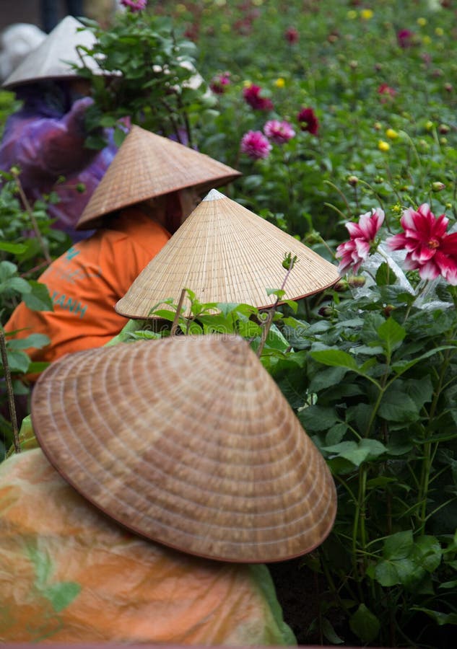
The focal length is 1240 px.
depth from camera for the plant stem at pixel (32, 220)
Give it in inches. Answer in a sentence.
In this image, the depth of the plant stem at pixel (32, 220) is roughly 124.7 inches.
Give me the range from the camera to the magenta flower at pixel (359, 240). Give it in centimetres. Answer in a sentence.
Measured from the camera, the magenta flower at pixel (359, 240) is 189.7 centimetres away.
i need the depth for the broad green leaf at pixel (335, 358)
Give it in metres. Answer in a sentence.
The broad green leaf at pixel (335, 358) lies at roughly 1.775 metres from the camera.
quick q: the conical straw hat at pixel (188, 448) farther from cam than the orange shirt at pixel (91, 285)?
no
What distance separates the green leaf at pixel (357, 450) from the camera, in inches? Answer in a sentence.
From where the picture was taken, the green leaf at pixel (357, 450) is about 69.0 inches away.
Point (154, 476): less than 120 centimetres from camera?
no
